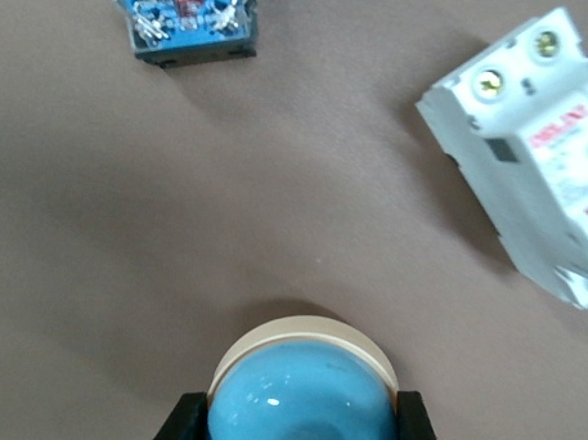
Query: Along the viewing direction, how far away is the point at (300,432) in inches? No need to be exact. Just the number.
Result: 5
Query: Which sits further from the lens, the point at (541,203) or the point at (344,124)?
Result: point at (344,124)
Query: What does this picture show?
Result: A wrist or gripper camera looks down at a plain brownish surface holding a white circuit breaker, a small blue electronic-looking part and a shiny blue dome with a cream rim between two black gripper tips.
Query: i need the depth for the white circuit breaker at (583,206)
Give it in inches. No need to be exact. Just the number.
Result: 4
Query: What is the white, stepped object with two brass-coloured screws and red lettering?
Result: It is a circuit breaker.
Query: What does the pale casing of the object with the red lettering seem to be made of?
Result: Hard plastic.
